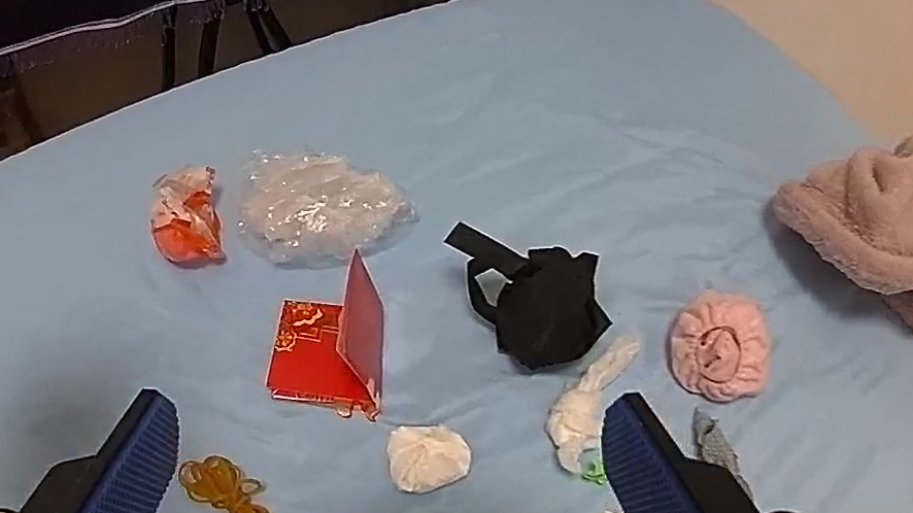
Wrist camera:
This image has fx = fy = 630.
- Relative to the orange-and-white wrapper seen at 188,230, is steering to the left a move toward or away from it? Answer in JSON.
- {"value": "toward"}
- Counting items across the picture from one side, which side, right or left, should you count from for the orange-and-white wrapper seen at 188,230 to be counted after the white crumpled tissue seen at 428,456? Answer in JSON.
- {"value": "right"}
